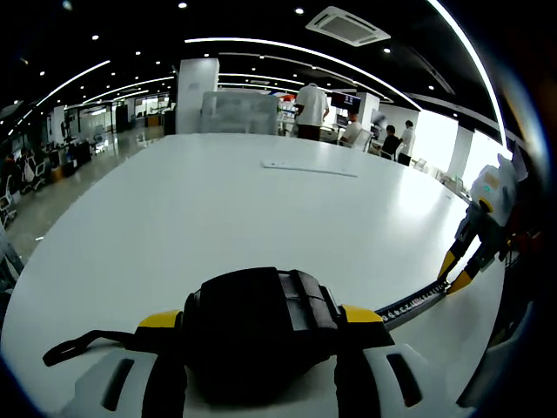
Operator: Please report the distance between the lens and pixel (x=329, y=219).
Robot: 267 mm
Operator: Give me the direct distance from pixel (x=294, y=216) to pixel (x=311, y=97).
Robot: 2523 mm
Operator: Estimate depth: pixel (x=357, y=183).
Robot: 413 mm
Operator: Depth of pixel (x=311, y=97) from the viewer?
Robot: 2072 mm
